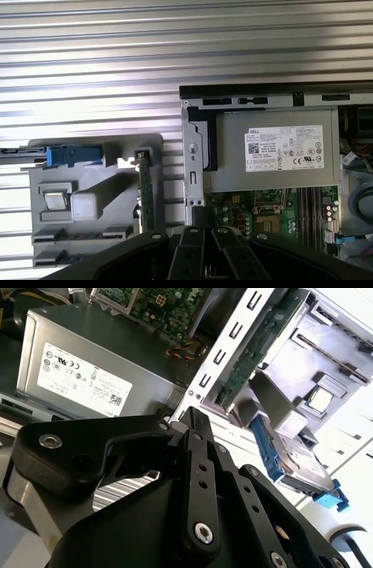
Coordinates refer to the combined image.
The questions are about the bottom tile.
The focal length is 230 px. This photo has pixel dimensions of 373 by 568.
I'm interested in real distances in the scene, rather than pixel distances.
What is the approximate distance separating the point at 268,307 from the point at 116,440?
11.91 inches

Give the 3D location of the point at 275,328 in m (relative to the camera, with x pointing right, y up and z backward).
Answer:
(0.103, 0.113, -0.264)

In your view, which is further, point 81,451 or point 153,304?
point 153,304

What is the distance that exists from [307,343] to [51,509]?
0.35 m

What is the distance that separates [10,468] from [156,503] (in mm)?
48

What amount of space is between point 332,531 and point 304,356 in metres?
2.05

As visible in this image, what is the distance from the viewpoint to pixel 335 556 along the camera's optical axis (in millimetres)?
79

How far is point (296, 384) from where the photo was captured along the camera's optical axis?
0.36 metres

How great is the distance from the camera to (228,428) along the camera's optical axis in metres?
0.41

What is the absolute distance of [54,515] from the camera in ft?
0.20

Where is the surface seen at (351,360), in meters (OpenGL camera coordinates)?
(0.245, 0.100, -0.338)

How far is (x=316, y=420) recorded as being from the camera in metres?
0.39

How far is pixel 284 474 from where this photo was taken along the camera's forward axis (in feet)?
0.83

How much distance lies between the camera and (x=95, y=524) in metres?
0.06

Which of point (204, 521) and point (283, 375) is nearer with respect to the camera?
point (204, 521)

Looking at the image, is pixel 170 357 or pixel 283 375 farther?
pixel 283 375

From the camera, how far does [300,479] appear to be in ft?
0.88
